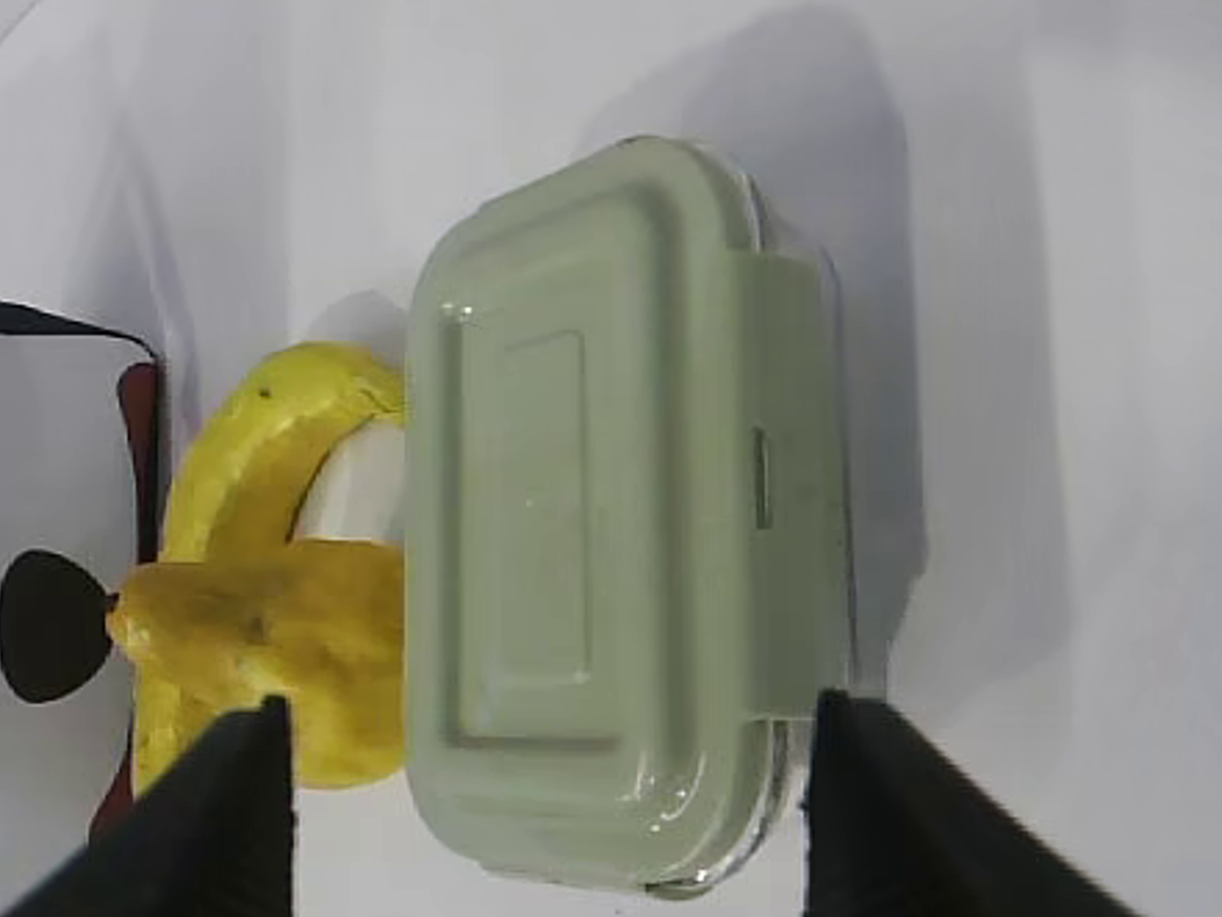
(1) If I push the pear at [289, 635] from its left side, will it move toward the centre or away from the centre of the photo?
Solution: Toward the centre.
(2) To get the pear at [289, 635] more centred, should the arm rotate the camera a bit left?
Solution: Yes.
